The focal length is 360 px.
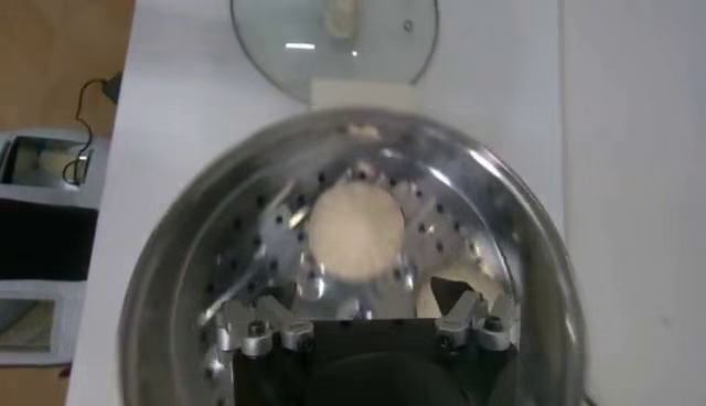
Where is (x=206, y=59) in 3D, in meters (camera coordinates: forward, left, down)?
(0.463, 0.191, -0.193)

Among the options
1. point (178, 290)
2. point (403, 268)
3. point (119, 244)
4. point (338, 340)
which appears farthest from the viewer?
point (119, 244)

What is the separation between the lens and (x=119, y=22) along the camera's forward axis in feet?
3.91

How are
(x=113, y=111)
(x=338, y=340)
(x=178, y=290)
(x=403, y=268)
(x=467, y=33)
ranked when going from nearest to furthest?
(x=338, y=340)
(x=178, y=290)
(x=403, y=268)
(x=467, y=33)
(x=113, y=111)

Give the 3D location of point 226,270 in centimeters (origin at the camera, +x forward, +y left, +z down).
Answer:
(28.6, 10.1, 4.8)

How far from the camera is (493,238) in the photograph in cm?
29.3

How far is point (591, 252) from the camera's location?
0.49 m

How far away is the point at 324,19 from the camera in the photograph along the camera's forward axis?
491 mm

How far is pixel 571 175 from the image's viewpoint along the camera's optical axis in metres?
0.51

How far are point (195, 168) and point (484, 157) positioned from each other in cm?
34.1

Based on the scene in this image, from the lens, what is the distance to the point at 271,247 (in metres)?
0.29

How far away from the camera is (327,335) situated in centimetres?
16.0

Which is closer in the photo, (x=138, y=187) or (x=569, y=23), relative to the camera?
(x=138, y=187)

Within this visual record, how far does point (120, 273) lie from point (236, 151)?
28.8 cm

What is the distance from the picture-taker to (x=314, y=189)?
11.93 inches

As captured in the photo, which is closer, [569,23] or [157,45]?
[157,45]

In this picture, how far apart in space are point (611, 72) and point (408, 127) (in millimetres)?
478

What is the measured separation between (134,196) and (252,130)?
159mm

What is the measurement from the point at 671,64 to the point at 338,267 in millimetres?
634

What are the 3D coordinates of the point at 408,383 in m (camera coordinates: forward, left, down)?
(0.127, -0.019, 0.061)

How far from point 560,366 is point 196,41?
522 millimetres

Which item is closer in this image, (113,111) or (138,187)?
(138,187)

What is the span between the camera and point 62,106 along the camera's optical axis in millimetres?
1123
